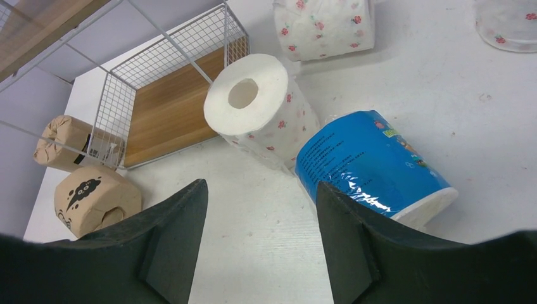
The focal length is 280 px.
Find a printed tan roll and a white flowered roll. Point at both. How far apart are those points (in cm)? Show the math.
Printed tan roll: at (97, 199), depth ≈ 41.3 cm
White flowered roll: at (325, 28), depth ≈ 34.2 cm
Offset in the image plane ≈ 39.9 cm
Depth offset = 41.3 − 34.2 = 7.1 cm
Straight-line distance = √(offset in the image plane² + depth offset²) = √(39.9² + 7.1²) = 40.5 cm
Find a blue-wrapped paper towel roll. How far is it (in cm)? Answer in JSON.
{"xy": [356, 155], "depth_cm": 23.3}
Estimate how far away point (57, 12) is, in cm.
29.1
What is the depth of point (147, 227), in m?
0.081
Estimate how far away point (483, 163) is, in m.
0.279
